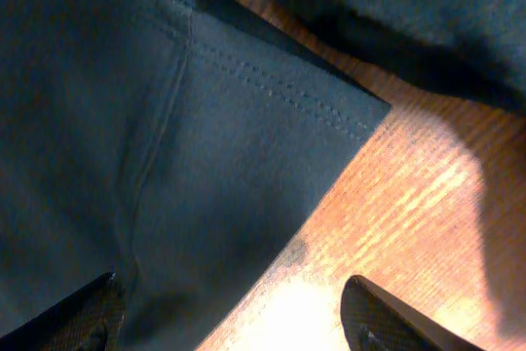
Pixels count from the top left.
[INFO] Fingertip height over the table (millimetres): 25
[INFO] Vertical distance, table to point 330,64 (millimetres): 0
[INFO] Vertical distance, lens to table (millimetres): 95
